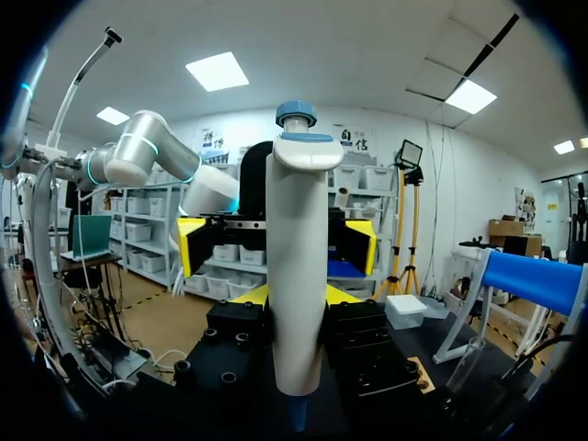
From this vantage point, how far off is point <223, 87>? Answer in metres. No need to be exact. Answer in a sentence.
From the lens, point <223, 87> is about 1.90 metres away.
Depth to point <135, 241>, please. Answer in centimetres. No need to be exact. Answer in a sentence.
Measured from the camera, point <135, 241> is 214 centimetres away.
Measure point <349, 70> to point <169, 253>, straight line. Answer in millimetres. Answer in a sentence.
The real-world distance between point <349, 70> and point <169, 253> is approximately 3007 millimetres.
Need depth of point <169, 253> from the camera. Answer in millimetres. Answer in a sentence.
The camera sees point <169, 253> at a depth of 2046 millimetres.
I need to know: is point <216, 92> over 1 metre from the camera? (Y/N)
Y
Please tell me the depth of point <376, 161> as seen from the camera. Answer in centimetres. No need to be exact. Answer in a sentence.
Point <376, 161> sits 228 centimetres from the camera.
